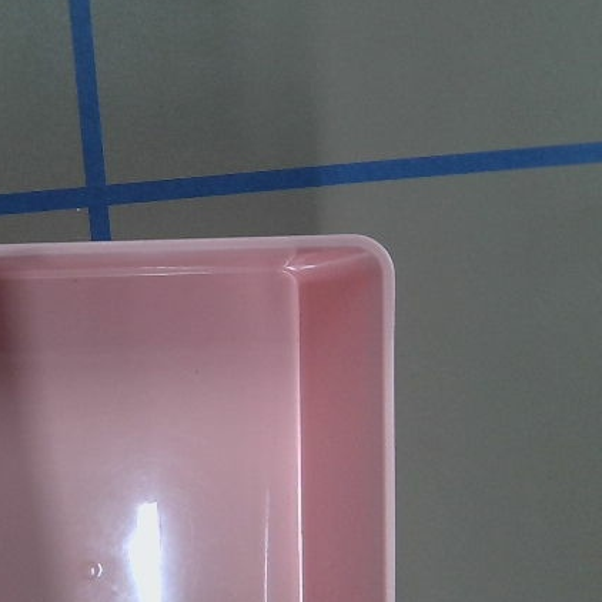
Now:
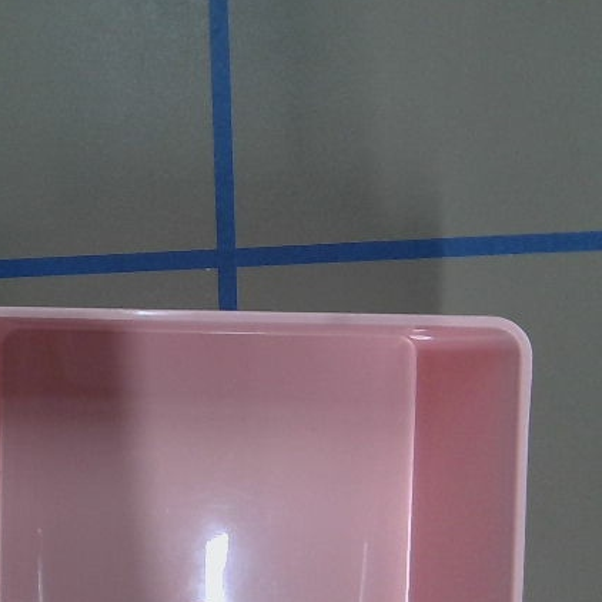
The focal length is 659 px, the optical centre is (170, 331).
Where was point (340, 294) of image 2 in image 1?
[219, 229]
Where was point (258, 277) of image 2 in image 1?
[132, 216]
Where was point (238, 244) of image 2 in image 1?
[109, 180]
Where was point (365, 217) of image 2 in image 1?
[241, 146]
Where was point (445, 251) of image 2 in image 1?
[324, 180]
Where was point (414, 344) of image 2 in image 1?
[296, 278]
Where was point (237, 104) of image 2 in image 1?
[98, 28]
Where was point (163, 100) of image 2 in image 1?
[17, 25]
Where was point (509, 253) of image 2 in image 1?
[388, 178]
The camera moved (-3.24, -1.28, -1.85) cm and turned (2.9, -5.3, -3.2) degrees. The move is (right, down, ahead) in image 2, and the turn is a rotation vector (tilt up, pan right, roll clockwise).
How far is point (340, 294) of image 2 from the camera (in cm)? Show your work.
In image 1: (219, 229)
Lens distortion: small
With the camera's turn undone = (219, 229) rotated by (-2.9, 5.3, 3.2) degrees = (285, 267)
Disparity in x = 285 - 340 = -55 px
Pixels from centre = 285 - 170 = 115 px
Depth = (focal length × move right - pixels from centre × move ahead) / disparity = (659 × (-3.24) - 115 × (-1.85)) / (-55) = (-2135.16 - (-212.75)) / (-55) = -1922.41 / (-55) = 35.0 cm
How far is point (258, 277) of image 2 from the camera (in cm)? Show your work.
In image 1: (132, 216)
Lens distortion: small
With the camera's turn undone = (132, 216) rotated by (-2.9, 5.3, 3.2) degrees = (199, 250)
Disparity in x = 199 - 258 = -59 px
Pixels from centre = 199 - 170 = 29 px
Depth = (focal length × move right - pixels from centre × move ahead) / disparity = (659 × (-3.24) - 29 × (-1.85)) / (-59) = (-2135.16 - (-53.65)) / (-59) = -2081.51 / (-59) = 35.3 cm
